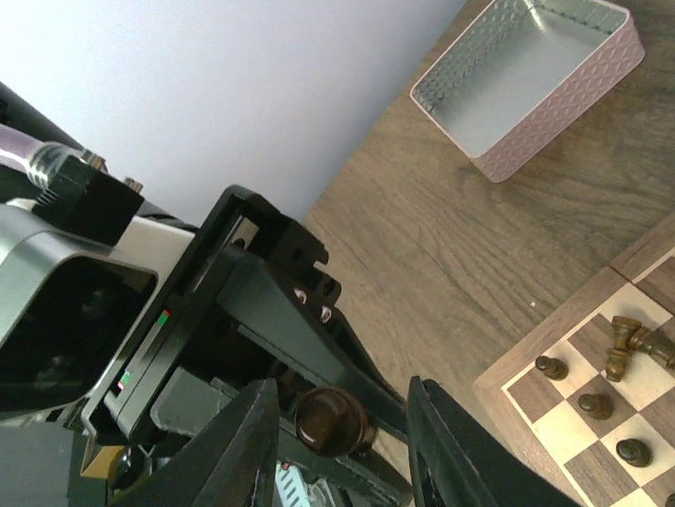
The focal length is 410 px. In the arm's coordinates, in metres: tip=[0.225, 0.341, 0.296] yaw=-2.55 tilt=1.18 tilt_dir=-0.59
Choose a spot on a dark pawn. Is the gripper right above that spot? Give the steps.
Dark pawn: at (634, 451)
Going straight down, the gripper lands at: (626, 484)
Offset right in the image ~ 0.015 m
Offset up in the image ~ 0.014 m
Image right, in the arm's axes = (cos(yaw), sin(yaw)) = (cos(-2.55), sin(-2.55)) = (-0.830, -0.558)
Image up, in the arm's axes = (-sin(yaw), cos(yaw)) = (0.558, -0.830)
Move = offset right * image right + offset up * image up = 0.015 * (-0.830, -0.558) + 0.014 * (0.558, -0.830) = (-0.005, -0.020) m
Target = tip + move = (0.225, 0.341) + (-0.005, -0.020) = (0.220, 0.321) m
Length of the move = sqrt((-0.005)**2 + (-0.020)**2) = 0.021 m
Lined up (within 0.02 m)? 0.021 >= 0.02, so no
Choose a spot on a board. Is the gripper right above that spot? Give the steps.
Board: at (567, 446)
Going straight down, the gripper lands at: (626, 484)
Offset right in the image ~ -0.026 m
Offset up in the image ~ 0.024 m
Image right, in the arm's axes = (cos(yaw), sin(yaw)) = (cos(-2.55), sin(-2.55)) = (-0.830, -0.558)
Image up, in the arm's axes = (-sin(yaw), cos(yaw)) = (0.558, -0.830)
Move = offset right * image right + offset up * image up = -0.026 * (-0.830, -0.558) + 0.024 * (0.558, -0.830) = (0.035, -0.005) m
Target = tip + move = (0.225, 0.341) + (0.035, -0.005) = (0.260, 0.336) m
Length of the move = sqrt(0.035**2 + (-0.005)**2) = 0.035 m
Lined up (within 0.02 m)? 0.035 >= 0.02, so no
